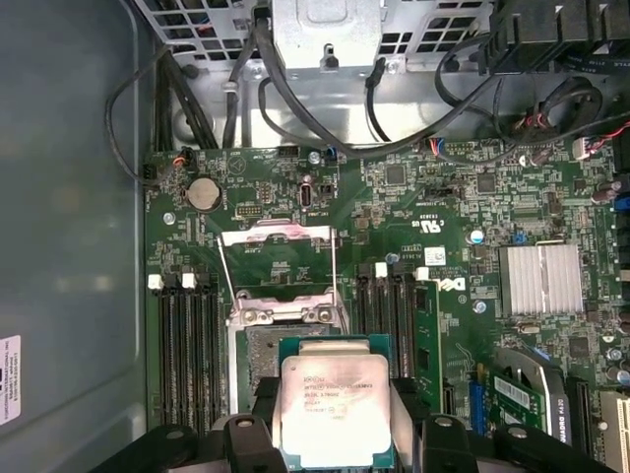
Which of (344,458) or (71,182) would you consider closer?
(344,458)

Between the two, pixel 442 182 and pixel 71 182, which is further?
pixel 442 182

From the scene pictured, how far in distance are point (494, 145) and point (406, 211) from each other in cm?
7.3

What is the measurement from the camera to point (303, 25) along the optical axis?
0.568ft

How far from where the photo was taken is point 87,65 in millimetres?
195

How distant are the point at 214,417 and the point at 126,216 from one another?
0.134m

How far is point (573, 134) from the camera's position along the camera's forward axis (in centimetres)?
25.1

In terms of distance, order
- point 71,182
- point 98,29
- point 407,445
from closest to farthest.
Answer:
point 407,445 → point 71,182 → point 98,29

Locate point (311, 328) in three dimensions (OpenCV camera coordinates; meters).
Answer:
(-0.001, 0.052, 0.230)

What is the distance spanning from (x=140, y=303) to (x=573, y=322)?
272 mm

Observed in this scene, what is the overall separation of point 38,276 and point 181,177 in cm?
11.4

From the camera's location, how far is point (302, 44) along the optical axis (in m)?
0.173

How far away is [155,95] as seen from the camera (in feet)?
0.884

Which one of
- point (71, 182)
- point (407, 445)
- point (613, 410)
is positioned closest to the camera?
point (407, 445)

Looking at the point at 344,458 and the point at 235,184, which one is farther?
the point at 235,184

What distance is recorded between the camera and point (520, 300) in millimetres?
233

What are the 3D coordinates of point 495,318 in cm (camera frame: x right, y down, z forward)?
(11.5, 4.9, 24.4)

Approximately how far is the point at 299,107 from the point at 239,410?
0.595 ft

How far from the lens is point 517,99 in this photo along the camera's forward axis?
0.256m

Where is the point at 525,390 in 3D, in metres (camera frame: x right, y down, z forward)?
(0.101, 0.071, 0.185)

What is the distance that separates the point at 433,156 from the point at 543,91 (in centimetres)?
8.1

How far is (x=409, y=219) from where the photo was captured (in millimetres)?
249

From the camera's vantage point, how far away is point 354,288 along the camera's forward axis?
0.808 ft
